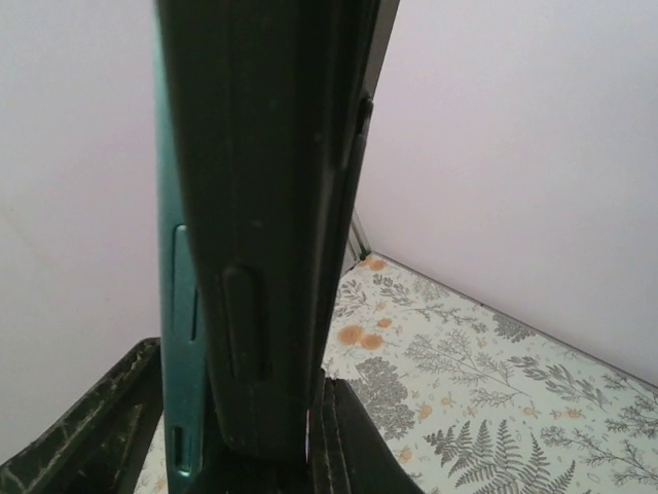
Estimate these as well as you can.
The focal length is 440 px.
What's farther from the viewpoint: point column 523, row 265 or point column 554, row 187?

point column 523, row 265

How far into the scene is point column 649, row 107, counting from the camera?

31.7 cm

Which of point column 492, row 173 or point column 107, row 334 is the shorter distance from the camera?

point column 492, row 173

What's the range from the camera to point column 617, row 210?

38.5 cm

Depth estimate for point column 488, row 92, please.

41.1 cm

